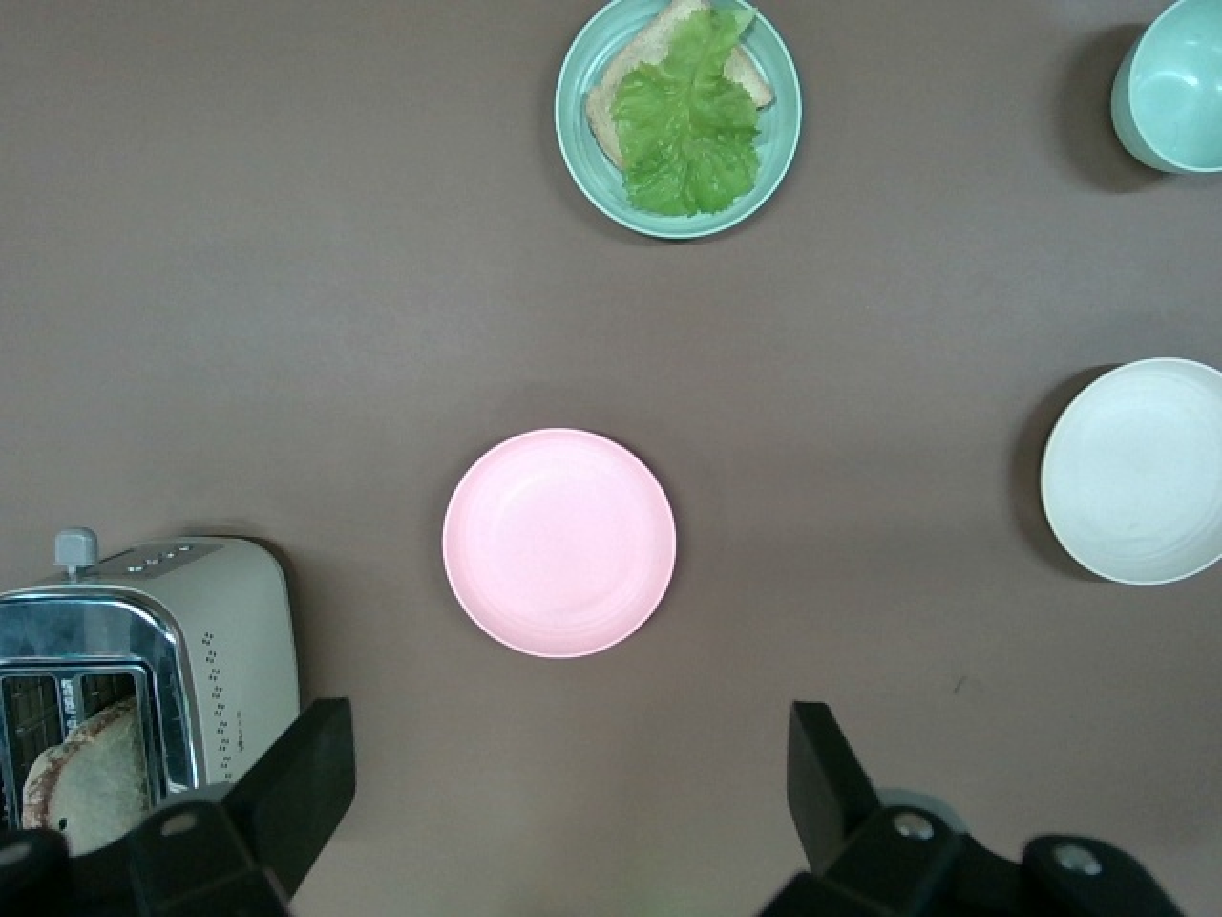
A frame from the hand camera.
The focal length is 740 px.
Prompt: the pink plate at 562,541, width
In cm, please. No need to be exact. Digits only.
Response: 20

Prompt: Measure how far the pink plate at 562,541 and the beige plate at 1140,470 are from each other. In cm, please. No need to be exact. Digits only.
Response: 51

